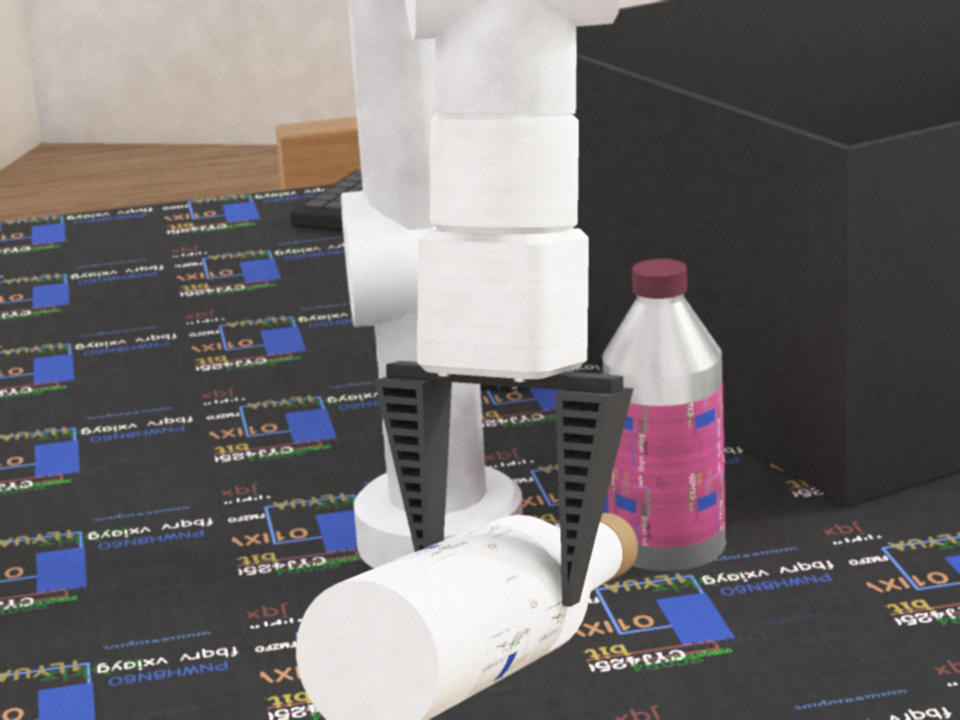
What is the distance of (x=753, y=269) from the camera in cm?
132.7

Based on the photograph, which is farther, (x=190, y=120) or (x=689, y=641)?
(x=190, y=120)

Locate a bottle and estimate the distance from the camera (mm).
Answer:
(447, 619), 801 mm

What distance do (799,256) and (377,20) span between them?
0.995ft

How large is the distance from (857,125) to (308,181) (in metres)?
2.36

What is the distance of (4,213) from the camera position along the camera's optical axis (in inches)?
186.54

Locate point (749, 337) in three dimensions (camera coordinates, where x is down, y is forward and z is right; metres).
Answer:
(-0.014, 1.348, 0.167)

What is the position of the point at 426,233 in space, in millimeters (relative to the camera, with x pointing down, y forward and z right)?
(-51, 875, -22)

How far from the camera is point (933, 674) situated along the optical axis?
1111 mm

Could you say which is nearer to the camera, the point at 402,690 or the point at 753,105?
the point at 402,690

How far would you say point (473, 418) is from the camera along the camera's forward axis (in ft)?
4.05

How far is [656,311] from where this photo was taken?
119.9 centimetres

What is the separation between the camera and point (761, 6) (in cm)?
164.4

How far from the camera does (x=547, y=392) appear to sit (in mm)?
1496

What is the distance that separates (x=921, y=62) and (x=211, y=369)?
621 millimetres

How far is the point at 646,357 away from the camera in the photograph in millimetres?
1197

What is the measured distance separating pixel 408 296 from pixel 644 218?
28.8cm

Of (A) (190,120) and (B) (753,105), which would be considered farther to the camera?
(A) (190,120)
